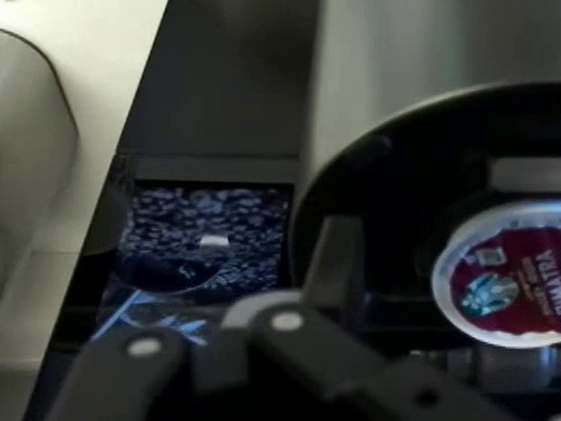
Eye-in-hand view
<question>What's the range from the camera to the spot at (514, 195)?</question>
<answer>172 mm</answer>
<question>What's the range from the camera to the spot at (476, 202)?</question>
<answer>175 mm</answer>
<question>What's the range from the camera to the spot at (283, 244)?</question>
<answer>279 mm</answer>
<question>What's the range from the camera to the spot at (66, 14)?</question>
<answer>523 mm</answer>
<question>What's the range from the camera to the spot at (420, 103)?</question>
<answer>157 mm</answer>
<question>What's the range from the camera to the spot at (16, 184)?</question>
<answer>523 mm</answer>
